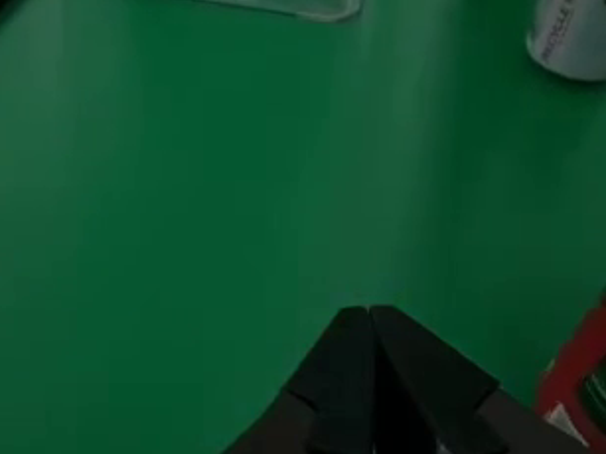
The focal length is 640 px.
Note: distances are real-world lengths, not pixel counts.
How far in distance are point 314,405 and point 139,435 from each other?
20.7cm

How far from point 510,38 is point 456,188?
166 millimetres

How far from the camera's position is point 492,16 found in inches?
18.71

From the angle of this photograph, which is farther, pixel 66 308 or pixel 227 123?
pixel 227 123

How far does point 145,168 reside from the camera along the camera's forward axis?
0.35 meters

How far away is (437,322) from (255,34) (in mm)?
247

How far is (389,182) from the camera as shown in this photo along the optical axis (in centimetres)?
35.7

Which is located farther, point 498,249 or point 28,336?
point 498,249

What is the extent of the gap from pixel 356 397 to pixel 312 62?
37.6 centimetres

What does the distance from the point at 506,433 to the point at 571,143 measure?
1.185 feet

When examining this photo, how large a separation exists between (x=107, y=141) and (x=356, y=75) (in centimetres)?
16.4

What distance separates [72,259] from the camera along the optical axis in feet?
1.01

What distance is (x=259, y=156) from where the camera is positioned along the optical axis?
1.193 feet

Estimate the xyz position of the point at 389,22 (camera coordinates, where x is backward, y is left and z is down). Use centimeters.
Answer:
(-46.3, -6.3, -14.8)

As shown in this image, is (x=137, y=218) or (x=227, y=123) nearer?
(x=137, y=218)

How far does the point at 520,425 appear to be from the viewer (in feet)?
0.21

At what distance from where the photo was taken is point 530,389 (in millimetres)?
279

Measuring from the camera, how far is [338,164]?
36.2 centimetres

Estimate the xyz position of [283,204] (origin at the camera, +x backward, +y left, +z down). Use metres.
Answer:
(-0.341, 0.011, -0.012)

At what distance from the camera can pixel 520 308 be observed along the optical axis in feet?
1.00

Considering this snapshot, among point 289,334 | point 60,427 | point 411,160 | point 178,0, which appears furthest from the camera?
point 178,0

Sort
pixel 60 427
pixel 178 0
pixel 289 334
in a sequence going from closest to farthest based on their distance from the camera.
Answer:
pixel 60 427, pixel 289 334, pixel 178 0

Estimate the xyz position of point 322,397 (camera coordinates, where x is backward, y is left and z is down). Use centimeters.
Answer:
(-7.2, -0.2, 1.9)
